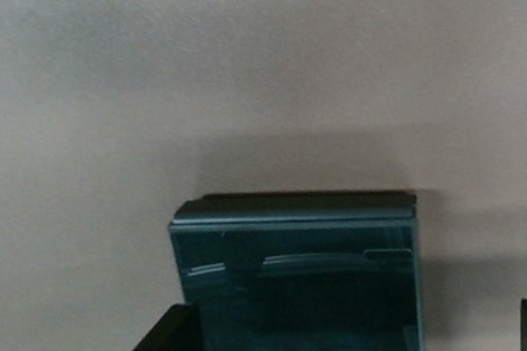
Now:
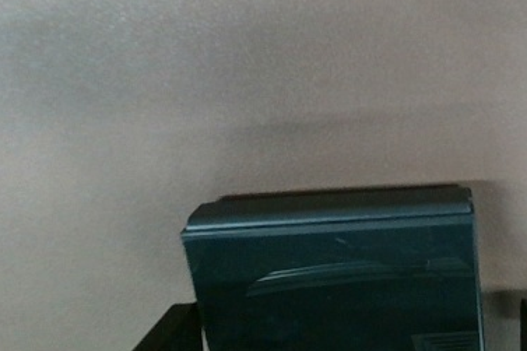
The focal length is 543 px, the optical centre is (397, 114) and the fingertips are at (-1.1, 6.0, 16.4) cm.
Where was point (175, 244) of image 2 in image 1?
[163, 234]
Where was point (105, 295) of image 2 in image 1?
[101, 276]
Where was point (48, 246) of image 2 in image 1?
[52, 232]
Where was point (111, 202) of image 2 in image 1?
[108, 195]
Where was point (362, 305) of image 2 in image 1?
[319, 288]
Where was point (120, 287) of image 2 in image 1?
[114, 269]
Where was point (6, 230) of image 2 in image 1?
[16, 216]
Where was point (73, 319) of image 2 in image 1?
[72, 296]
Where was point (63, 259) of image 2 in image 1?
[65, 243]
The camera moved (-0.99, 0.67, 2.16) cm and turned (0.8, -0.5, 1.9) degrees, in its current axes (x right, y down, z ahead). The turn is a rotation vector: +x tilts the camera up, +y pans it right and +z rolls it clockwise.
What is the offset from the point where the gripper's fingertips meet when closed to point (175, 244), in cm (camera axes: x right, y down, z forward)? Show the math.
In image 1: (163, 234)
Lens distortion: small
Corrected for the turn = (163, 234) rotated by (-0.8, 0.5, -1.9) degrees = (172, 249)
Disparity in y = 249 - 244 = 5 px, too small to triangulate
Estimated depth ≈ 14.7 cm
Right of the camera = (x - centre x) * depth / focal length = (175 - 397) * 14.7 / 543 = -6.0 cm
Down from the camera = (y - centre y) * depth / focal length = (244 - 114) * 14.7 / 543 = 3.5 cm
From the fingertips = (right, down, depth) - fingertips = (-6.0, 3.5, 14.7) - (-1.1, 6.0, 16.4) = (-4.9, -2.5, -1.7) cm
Is that point where the fingertips would close? no
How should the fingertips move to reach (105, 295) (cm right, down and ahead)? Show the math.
In image 1: (101, 276)
Lens distortion: small
Corrected for the turn = (101, 276) rotated by (-0.8, 0.5, -1.9) degrees = (111, 293)
Disparity in x = 111 - 105 = 6 px, too small to triangulate
Estimated depth ≈ 15.3 cm
Right of the camera = (x - centre x) * depth / focal length = (105 - 397) * 15.3 / 543 = -8.2 cm
Down from the camera = (y - centre y) * depth / focal length = (295 - 114) * 15.3 / 543 = 5.1 cm
From the fingertips = (right, down, depth) - fingertips = (-8.2, 5.1, 15.3) - (-1.1, 6.0, 16.4) = (-7.1, -0.9, -1.1) cm
Is that point where the fingertips would close? no
